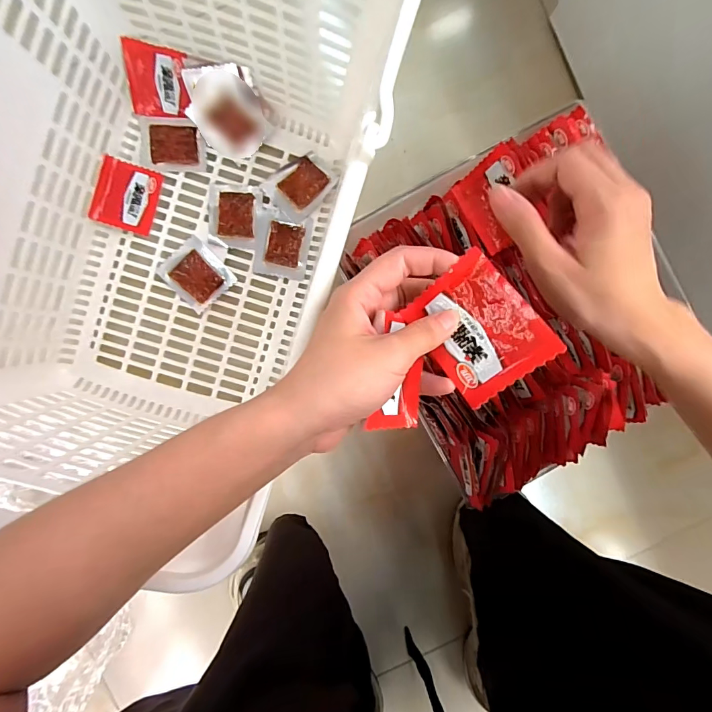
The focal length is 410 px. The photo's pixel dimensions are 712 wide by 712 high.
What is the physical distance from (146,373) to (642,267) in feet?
1.528

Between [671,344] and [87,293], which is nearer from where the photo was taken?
[671,344]

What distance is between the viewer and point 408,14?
0.240 meters

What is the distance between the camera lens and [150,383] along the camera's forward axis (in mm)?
457

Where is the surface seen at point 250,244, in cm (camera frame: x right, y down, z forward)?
(-11.8, -12.6, 45.9)

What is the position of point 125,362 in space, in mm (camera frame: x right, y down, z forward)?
(-256, 7, 454)

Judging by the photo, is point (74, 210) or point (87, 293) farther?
point (87, 293)

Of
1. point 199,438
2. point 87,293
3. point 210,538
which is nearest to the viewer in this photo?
point 199,438

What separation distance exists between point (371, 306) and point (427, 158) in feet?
1.084

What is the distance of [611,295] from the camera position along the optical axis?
0.237 m

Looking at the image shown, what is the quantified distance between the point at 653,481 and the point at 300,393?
527 millimetres

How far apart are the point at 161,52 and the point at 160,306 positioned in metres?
0.250

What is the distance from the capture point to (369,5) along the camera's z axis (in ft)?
0.976

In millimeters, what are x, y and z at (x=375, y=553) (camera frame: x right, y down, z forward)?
(23, 239, 492)

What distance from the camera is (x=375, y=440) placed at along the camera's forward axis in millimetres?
488

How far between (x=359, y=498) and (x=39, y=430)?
32.6 centimetres

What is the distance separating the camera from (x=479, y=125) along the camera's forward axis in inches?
18.98

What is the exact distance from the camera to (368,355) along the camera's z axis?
200 mm

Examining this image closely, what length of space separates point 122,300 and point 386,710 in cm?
55.9

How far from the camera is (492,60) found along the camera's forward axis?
1.604 feet

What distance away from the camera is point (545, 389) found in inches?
15.09

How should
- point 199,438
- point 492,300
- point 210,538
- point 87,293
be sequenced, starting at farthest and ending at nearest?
point 87,293 → point 210,538 → point 492,300 → point 199,438
